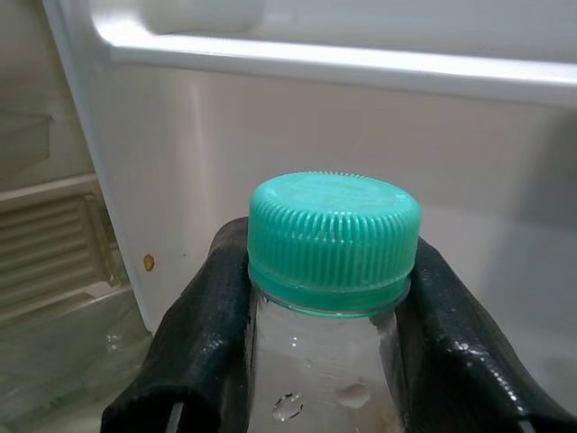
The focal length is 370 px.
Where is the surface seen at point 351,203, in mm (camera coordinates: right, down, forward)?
(11, -1, 66)

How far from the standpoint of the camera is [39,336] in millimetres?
485

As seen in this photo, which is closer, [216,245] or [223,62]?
[216,245]

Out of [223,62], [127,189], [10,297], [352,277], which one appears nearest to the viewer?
[352,277]

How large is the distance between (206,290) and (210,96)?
0.200 m

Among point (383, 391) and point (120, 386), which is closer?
point (383, 391)

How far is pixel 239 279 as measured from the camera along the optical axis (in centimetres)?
6.8

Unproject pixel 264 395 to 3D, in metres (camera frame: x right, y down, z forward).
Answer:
(-0.005, 0.038, 0.074)

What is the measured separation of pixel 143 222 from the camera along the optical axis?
0.253 meters

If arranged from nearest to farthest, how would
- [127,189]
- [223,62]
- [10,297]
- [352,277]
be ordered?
[352,277], [223,62], [127,189], [10,297]

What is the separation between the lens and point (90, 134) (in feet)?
0.667

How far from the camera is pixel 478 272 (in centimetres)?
22.8

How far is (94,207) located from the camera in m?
0.637

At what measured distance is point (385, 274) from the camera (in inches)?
2.44

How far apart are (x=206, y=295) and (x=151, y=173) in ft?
0.664

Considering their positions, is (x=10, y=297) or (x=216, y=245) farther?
(x=10, y=297)

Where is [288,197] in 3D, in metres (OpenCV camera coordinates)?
(0.000, -0.003, 0.067)

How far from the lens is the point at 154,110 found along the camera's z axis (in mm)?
227

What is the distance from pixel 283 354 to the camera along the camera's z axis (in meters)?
0.070

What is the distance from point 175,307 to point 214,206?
23.1cm

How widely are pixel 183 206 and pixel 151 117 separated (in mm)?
74
